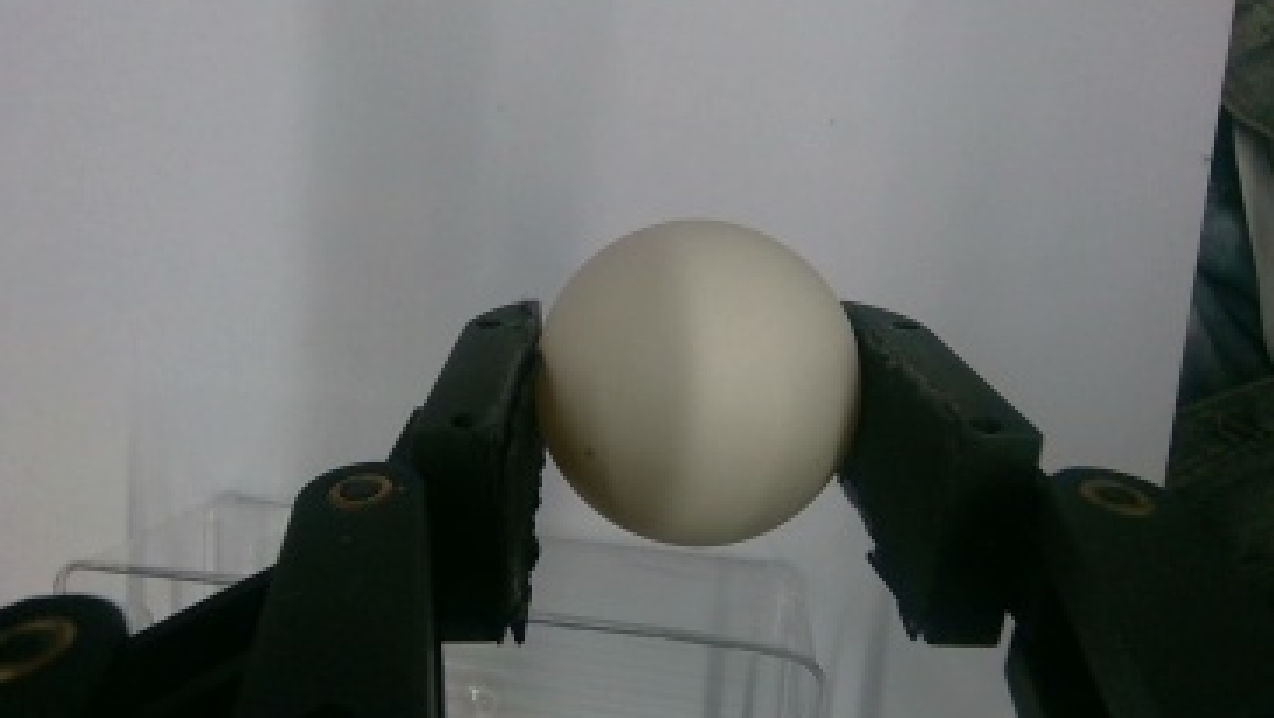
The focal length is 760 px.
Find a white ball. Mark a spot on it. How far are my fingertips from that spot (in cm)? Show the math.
Where the fingertips would meet: at (687, 366), depth ≈ 11.4 cm
White ball: at (698, 390), depth ≈ 7.4 cm
Forward = object depth - fingertip depth = 7.4 - 11.4 = -4.0 cm
Right of the fingertips ≈ -0.2 cm
Down from the fingertips ≈ 0.0 cm
Distance = sqrt(forward^2 + right^2 + down^2) = sqrt((-4.0)^2 + (-0.2)^2 + 0.0^2) = 4.0 cm
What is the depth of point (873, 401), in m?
0.08
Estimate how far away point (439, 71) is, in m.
0.30
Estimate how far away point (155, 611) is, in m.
0.35
